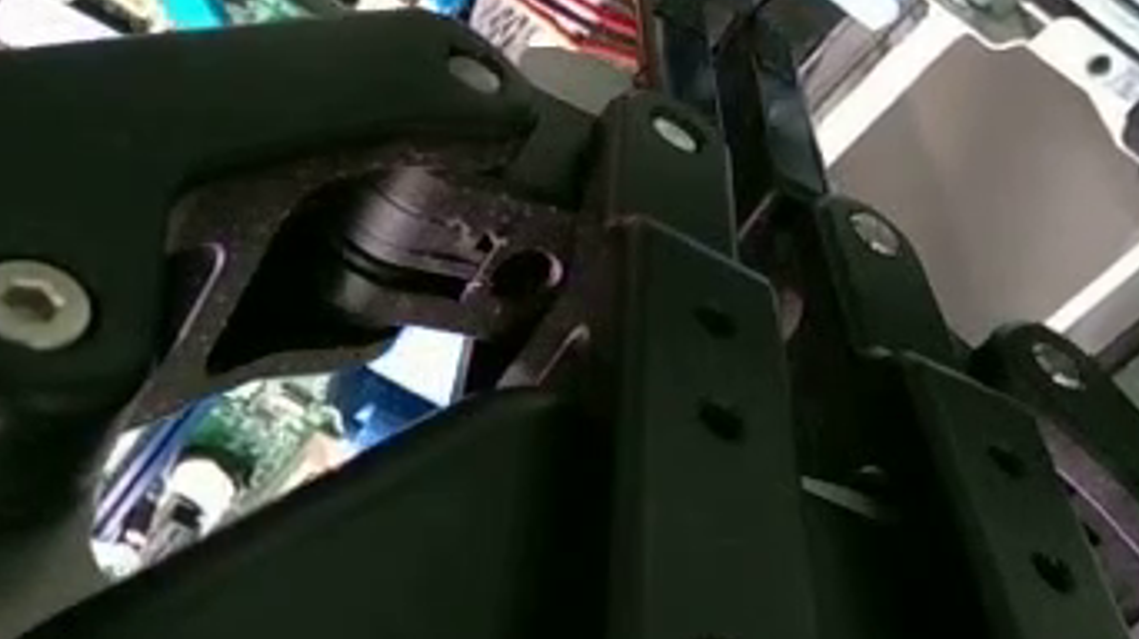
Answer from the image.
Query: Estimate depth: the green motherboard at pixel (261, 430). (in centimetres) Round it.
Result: about 40 centimeters
